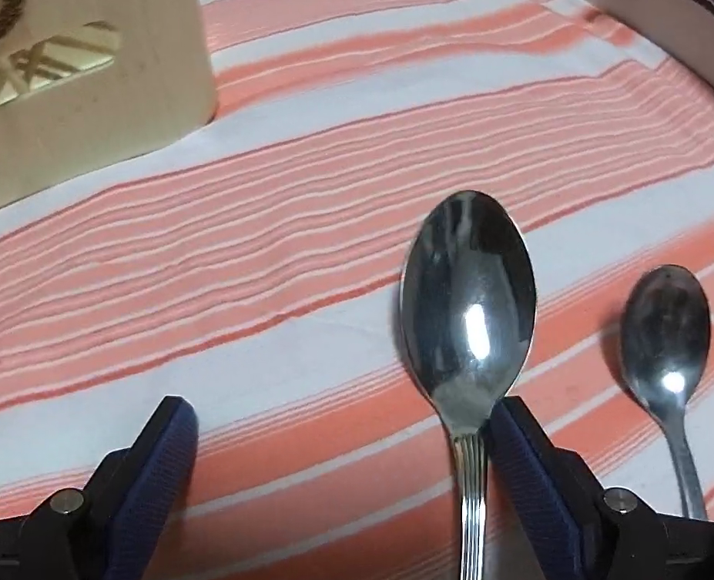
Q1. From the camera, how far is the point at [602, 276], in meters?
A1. 0.147 m

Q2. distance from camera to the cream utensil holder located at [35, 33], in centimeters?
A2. 12.3 cm

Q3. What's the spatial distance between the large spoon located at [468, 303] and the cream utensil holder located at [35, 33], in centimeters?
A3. 17.2 cm

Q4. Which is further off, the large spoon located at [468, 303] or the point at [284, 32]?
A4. The point at [284, 32]

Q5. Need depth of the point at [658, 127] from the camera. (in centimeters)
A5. 19.8 cm

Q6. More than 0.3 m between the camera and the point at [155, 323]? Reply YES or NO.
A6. NO

